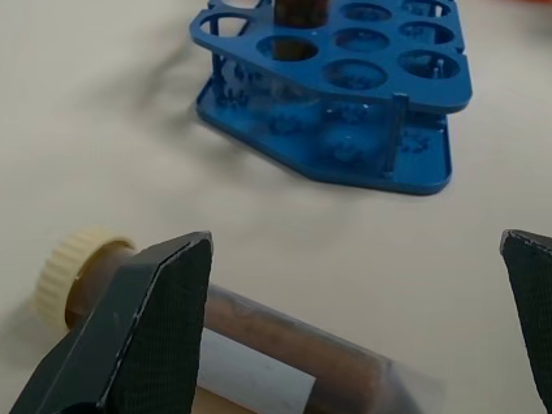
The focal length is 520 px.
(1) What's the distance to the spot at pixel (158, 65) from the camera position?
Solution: 30.6 centimeters
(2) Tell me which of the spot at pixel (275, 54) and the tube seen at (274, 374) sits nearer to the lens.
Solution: the tube seen at (274, 374)
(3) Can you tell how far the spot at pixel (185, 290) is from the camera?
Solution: 8.9 centimeters
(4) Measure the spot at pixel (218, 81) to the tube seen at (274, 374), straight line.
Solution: 17.6 centimeters
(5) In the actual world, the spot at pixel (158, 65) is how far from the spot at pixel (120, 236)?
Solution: 17.0 centimeters
